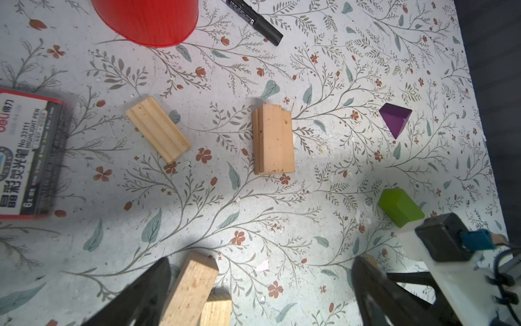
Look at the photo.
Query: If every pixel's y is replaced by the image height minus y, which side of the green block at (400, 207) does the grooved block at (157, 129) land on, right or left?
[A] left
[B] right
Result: A
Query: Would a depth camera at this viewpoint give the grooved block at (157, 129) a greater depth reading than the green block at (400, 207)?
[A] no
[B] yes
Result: A
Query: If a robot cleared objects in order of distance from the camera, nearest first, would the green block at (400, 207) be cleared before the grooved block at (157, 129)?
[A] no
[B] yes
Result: A
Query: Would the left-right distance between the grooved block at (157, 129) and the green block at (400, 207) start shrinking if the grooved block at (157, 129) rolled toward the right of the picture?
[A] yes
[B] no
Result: A
